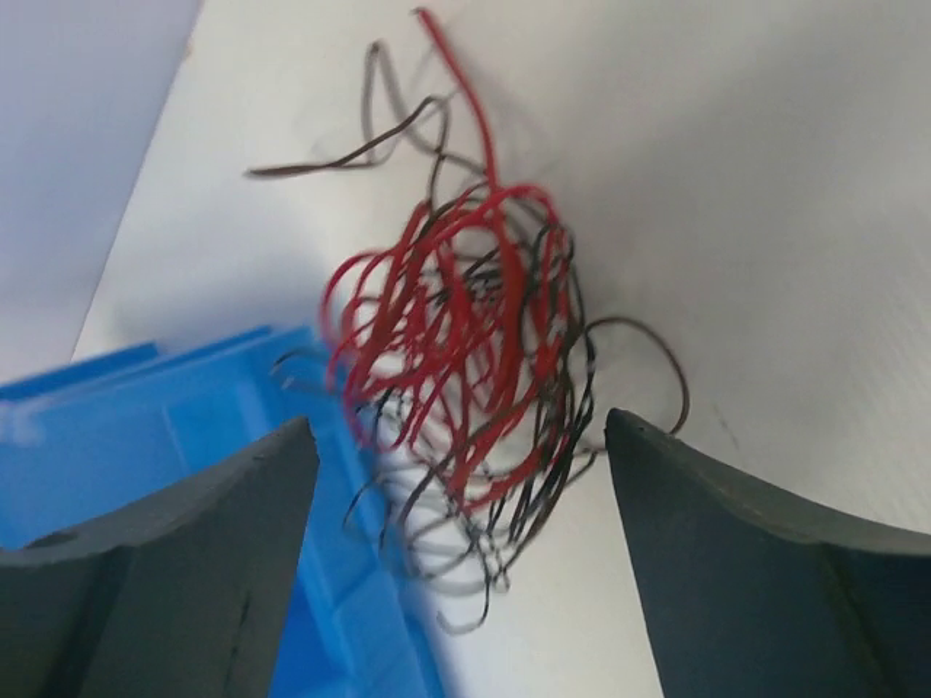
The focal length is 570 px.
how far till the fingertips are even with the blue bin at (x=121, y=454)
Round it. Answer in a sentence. Depth-wise, along the approach, the blue bin at (x=121, y=454) lies in front of the fingers by 10 cm.
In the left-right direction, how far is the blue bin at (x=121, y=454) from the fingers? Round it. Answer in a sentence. The side-to-side move that centers the gripper on the blue bin at (x=121, y=454) is 22 cm to the left.
